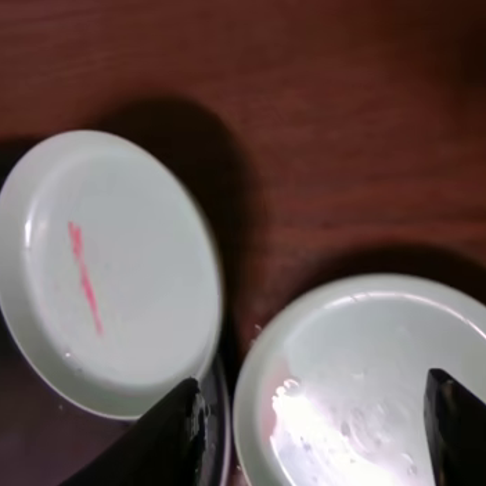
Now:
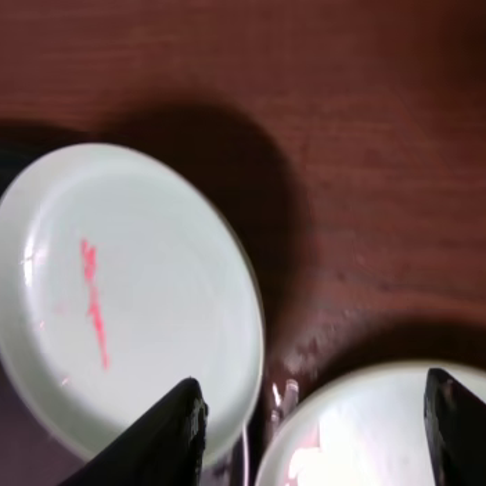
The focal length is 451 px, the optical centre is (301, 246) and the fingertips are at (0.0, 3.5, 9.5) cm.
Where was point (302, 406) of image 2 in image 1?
[266, 330]
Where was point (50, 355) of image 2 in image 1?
[53, 331]
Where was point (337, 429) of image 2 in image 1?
[302, 352]
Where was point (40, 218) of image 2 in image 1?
[35, 207]
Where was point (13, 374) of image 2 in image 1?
[22, 351]
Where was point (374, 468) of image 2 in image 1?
[341, 384]
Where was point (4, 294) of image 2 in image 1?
[10, 281]
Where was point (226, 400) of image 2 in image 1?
[200, 346]
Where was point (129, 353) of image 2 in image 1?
[119, 318]
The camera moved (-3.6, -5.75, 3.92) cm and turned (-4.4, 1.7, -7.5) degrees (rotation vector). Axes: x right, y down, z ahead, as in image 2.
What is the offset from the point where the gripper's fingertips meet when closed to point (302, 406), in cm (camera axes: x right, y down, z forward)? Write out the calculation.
In image 1: (266, 330)
Lens distortion: small
Without the rotation = (266, 330) rotated by (4.4, -1.7, 7.5) degrees = (245, 289)
Disparity in y = 289 − 406 = -117 px
Pixels from centre = 289 − 246 = 43 px
Depth = (focal length × move down − pixels from centre × move ahead) ÷ disparity = (451 × (-5.75) − 43 × 3.92) ÷ (-117) = (-2593.25 − 168.56) ÷ (-117) = -2761.81 ÷ (-117) = 23.6 cm
Right of the camera = (x − centre x) × depth ÷ focal length = (302 − 301) × 23.6 ÷ 451 = 0.1 cm
Down from the camera = (y − centre y) × depth ÷ focal length = (406 − 246) × 23.6 ÷ 451 = 8.4 cm
Offset = (right, down, depth) − fingertips = (0.1, 8.4, 23.6) − (0.0, 3.5, 9.5) = (0.1, 4.9, 14.1) cm
Between the fingers? no
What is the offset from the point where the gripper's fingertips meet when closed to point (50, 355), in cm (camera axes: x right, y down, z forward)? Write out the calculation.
In image 1: (53, 331)
Lens distortion: small
Without the rotation = (53, 331) rotated by (4.4, -1.7, 7.5) degrees = (31, 263)
Disparity in y = 263 − 355 = -92 px
Pixels from centre = 263 − 246 = 17 px
Depth = (focal length × move down − pixels from centre × move ahead) ÷ disparity = (451 × (-5.75) − 17 × 3.92) ÷ (-92) = (-2593.25 − 66.64) ÷ (-92) = -2659.89 ÷ (-92) = 28.9 cm
Right of the camera ≈ -16.3 cm
Down from the camera ≈ 7.1 cm
Offset = (right, down, depth) − fingertips = (-16.3, 7.1, 28.9) − (0.0, 3.5, 9.5) = (-16.3, 3.6, 19.4) cm
Between the fingers? no
